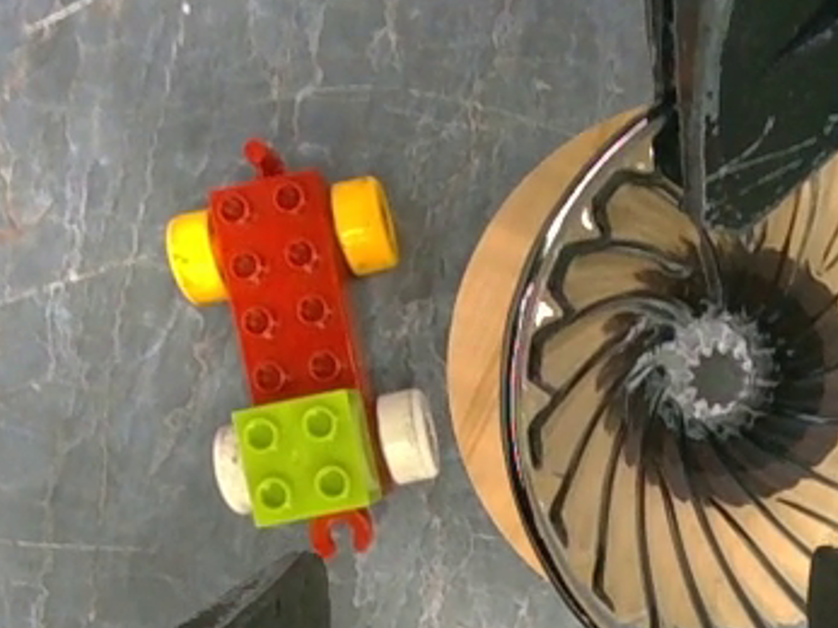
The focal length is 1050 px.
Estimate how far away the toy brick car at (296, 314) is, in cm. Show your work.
Physical span ≈ 11.1 cm
Opposite edges: (259, 142), (341, 524)
Apparent span = √((341 − 259)² + (524 − 142)²) = 391 px
Depth = focal length × physical span / apparent span = 1050 × 11.1 / 391 = 29.8 cm
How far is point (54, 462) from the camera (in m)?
0.325
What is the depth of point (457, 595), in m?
0.328
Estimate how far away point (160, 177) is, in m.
0.322
